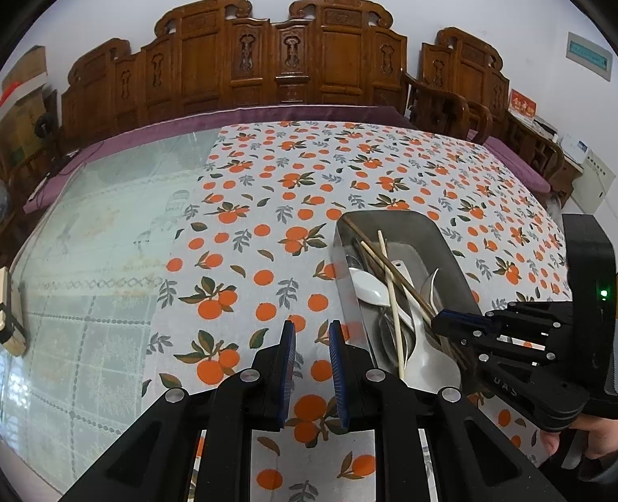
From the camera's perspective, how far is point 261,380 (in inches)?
2.96

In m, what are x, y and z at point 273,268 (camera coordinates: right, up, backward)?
(-0.040, -0.020, -0.279)

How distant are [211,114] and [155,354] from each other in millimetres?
1135

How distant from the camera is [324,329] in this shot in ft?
0.763

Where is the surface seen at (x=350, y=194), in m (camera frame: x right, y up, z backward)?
(0.064, 0.089, -0.377)

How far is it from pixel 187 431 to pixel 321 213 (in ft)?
1.031

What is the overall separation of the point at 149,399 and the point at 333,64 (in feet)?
4.504

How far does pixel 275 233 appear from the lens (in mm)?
315

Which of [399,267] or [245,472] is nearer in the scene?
[245,472]

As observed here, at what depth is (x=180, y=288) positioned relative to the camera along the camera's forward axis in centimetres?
25.5

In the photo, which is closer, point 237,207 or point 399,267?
point 399,267

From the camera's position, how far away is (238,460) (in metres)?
0.042

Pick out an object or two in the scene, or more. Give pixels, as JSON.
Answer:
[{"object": "grey sleeve", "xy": [612, 468]}]

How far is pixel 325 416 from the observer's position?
0.176 m

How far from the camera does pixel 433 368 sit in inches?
7.50

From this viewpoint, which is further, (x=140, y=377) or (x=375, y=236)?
(x=375, y=236)

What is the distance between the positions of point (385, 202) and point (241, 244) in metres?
0.226

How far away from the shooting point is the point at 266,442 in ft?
0.520
